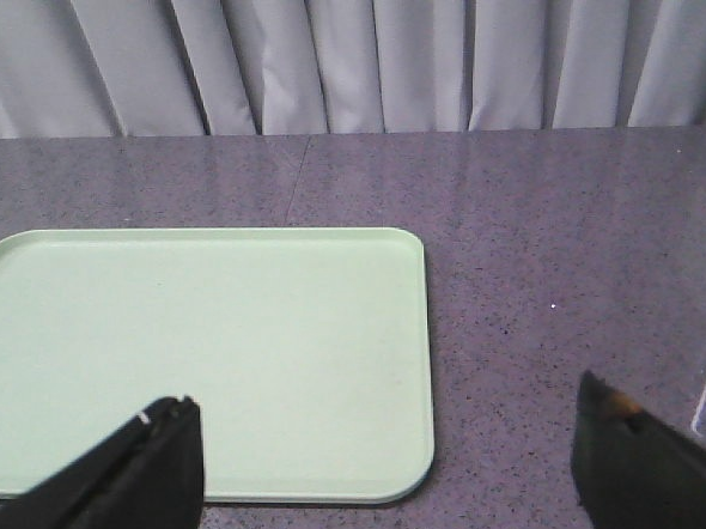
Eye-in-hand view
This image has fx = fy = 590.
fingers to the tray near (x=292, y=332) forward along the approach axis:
29 centimeters.
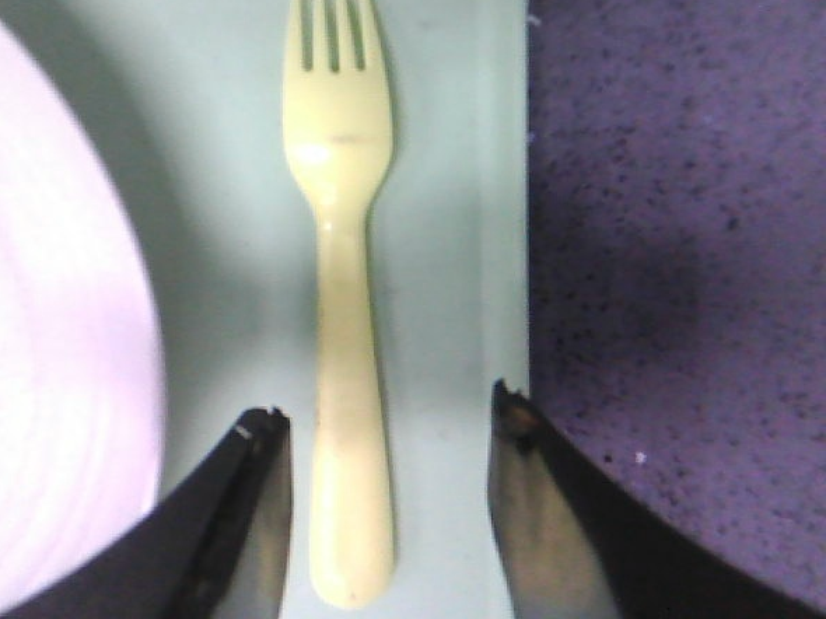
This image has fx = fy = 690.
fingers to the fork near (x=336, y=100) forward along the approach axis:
7 centimeters.
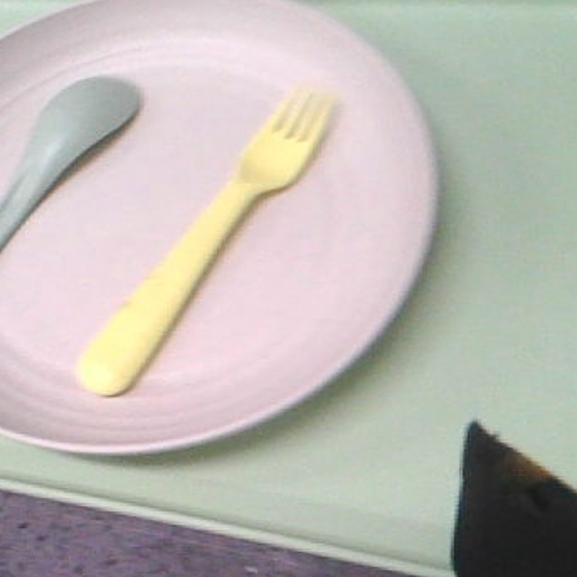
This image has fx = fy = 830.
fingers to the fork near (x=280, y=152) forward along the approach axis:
24 centimeters.
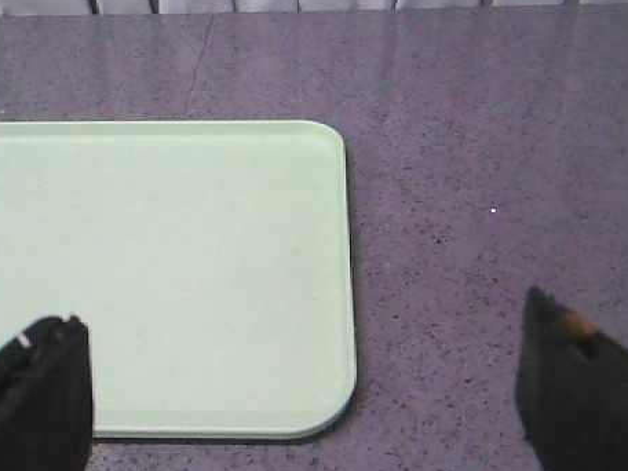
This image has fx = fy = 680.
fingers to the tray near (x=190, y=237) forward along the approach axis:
29 centimeters.
